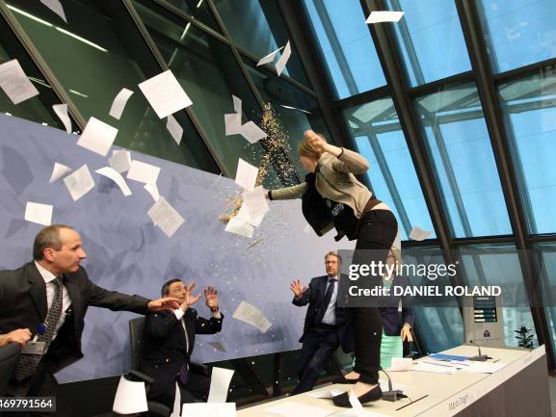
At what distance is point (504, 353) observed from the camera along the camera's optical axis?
271 cm

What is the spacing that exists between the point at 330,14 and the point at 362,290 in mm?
4480

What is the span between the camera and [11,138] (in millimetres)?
2240

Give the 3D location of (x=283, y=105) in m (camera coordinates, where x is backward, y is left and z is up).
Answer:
(-4.73, -0.06, 1.11)

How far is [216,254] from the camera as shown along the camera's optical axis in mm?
3149

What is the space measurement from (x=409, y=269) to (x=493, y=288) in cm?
186

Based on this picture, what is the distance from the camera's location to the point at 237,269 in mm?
3282

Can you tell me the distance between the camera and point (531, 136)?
4788mm

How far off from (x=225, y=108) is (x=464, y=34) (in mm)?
2680

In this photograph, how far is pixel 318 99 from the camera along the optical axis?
545 cm

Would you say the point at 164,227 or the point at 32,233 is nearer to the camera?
the point at 32,233

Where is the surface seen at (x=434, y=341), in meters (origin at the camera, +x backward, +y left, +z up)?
(-5.95, -2.13, -1.82)

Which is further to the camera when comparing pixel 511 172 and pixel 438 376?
pixel 511 172

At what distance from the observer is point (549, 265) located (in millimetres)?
5072

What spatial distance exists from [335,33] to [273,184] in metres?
2.34

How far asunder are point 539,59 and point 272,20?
290 cm

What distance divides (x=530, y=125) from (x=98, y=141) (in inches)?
175

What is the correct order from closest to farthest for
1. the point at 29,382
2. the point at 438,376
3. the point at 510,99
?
the point at 29,382, the point at 438,376, the point at 510,99

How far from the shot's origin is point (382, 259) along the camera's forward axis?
5.21 ft

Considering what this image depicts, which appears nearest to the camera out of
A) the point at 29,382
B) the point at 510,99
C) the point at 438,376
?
the point at 29,382

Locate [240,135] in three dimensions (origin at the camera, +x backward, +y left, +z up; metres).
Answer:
(-3.98, 0.34, 0.66)

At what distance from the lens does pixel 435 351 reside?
19.7ft
